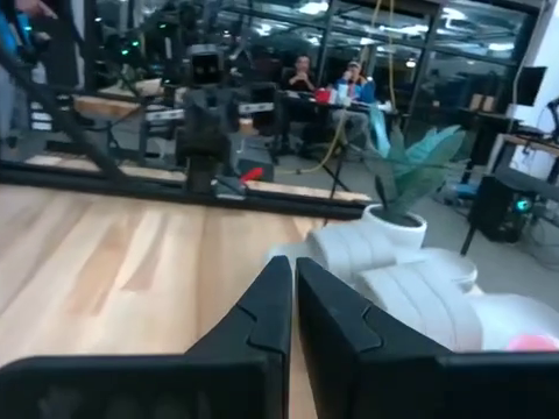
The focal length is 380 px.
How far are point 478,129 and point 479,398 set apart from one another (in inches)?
184.07

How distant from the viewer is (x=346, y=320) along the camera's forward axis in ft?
0.23

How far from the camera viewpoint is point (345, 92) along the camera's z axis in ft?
14.47

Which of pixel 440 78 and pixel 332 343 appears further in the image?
pixel 440 78

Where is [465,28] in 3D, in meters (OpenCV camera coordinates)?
(2.125, -2.074, 4.377)

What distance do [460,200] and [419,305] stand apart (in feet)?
14.09

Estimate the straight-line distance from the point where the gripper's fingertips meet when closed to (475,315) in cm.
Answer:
27.6

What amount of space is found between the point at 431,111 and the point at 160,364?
5.11 m

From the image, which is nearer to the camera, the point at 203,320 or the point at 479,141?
the point at 203,320

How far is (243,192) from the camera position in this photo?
0.74 meters

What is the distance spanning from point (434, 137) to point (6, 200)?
0.69 metres

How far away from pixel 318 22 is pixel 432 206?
2.41 m

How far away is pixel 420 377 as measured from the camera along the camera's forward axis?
4.5 centimetres

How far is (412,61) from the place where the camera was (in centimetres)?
451.8

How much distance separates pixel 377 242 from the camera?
42.4cm

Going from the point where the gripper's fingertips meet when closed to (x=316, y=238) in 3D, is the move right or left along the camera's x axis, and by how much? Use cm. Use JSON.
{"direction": "right", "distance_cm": 3.5}

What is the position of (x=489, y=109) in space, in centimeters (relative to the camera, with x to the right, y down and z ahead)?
(216.0, -102.5, 395.4)

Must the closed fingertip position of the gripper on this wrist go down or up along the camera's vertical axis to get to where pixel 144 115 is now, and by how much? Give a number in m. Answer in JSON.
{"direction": "up", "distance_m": 0.139}

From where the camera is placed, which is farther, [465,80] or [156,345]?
[465,80]

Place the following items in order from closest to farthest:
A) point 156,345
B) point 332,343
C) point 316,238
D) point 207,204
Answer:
point 332,343, point 156,345, point 316,238, point 207,204

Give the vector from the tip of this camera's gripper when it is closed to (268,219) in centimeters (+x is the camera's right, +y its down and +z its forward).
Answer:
(-2.7, 0.0, 58.8)

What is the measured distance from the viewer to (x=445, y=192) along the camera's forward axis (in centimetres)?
435.9

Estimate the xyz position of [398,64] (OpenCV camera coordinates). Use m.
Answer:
(1.415, -1.723, 4.533)

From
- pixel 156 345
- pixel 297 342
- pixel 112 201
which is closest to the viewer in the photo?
pixel 156 345

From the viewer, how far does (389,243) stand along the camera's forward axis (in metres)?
0.42

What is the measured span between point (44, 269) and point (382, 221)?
461 mm

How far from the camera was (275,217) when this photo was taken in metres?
0.71
